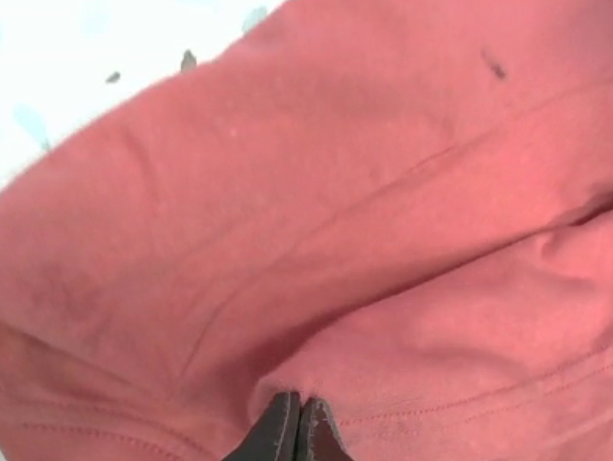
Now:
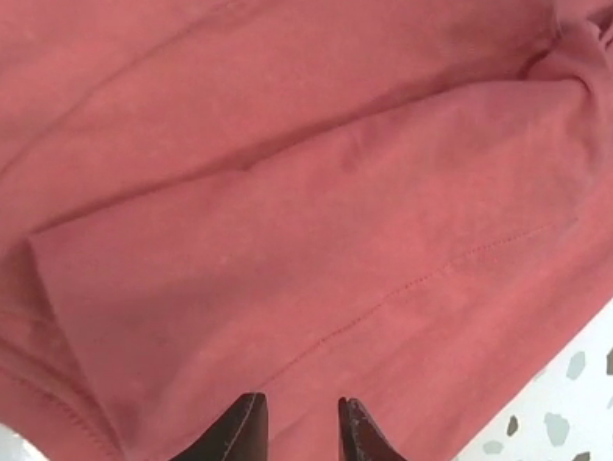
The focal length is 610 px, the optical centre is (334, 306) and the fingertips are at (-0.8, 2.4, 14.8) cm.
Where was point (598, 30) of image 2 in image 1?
out of view
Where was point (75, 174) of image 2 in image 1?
[277, 307]
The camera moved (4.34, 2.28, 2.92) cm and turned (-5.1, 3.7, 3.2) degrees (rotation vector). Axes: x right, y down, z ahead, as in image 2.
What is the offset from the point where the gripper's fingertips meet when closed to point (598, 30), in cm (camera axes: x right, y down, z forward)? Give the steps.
Same point in image 1: out of view, so can't triangulate
Depth by eye: about 21.9 cm
Right of the camera: about 9.6 cm
Down from the camera: about -10.0 cm
Offset = (right, down, depth) - fingertips = (9.6, -10.0, 21.9) - (-0.8, 2.4, 14.8) = (10.4, -12.4, 7.1) cm
Would closing now pinch that exact spot? no
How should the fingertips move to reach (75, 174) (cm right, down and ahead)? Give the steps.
Same point in image 1: (277, 307)
Lens distortion: small
Corrected for the turn = (277, 307) rotated by (5.1, -3.7, -3.2) degrees = (235, 257)
Disparity in x = 235 - 75 = 160 px
Pixels from centre = 235 - 334 = -99 px
Depth = (focal length * move right - pixels from centre * move ahead) / disparity = (610 * 4.34 - (-99) * 2.92) / 160 = (2647.4 - (-289.08)) / 160 = 2936.48 / 160 = 18.4 cm
Right of the camera = (x - centre x) * depth / focal length = (75 - 334) * 18.4 / 610 = -7.8 cm
Down from the camera = (y - centre y) * depth / focal length = (174 - 306) * 18.4 / 610 = -4.0 cm
Offset = (right, down, depth) - fingertips = (-7.8, -4.0, 18.4) - (-0.8, 2.4, 14.8) = (-7.0, -6.4, 3.6) cm
Would closing now pinch that exact spot? no
